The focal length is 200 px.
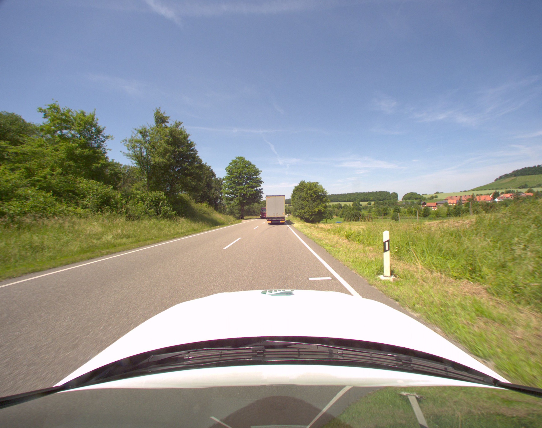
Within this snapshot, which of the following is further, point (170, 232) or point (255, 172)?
point (255, 172)

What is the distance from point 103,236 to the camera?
36.6ft

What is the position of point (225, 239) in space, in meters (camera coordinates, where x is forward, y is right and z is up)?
(12.27, -2.98, -1.59)

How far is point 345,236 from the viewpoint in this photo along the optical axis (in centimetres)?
1199

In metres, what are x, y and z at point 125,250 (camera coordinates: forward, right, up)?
(8.88, -6.55, -1.61)

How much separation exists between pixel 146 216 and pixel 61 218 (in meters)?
8.37

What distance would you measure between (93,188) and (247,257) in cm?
1602

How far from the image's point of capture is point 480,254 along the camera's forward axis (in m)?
4.95

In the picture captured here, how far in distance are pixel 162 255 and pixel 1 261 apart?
453cm

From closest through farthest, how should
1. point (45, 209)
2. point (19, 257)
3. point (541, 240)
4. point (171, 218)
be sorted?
1. point (541, 240)
2. point (19, 257)
3. point (45, 209)
4. point (171, 218)

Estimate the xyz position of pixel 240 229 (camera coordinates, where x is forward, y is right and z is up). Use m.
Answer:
(20.15, -3.45, -1.62)

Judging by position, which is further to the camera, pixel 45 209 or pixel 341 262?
pixel 45 209

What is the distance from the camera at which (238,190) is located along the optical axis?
2353 inches

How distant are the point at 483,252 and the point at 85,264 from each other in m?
11.1

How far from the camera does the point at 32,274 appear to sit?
5.29 metres

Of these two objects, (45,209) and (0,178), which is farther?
(0,178)

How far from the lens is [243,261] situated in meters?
6.51

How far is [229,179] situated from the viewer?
2339 inches

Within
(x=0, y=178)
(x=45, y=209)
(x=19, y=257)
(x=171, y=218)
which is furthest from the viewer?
(x=171, y=218)

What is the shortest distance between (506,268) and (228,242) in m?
9.99

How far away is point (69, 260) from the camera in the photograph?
21.6 ft

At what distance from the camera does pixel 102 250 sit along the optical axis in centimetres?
962

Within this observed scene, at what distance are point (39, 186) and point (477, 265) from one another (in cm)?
2287
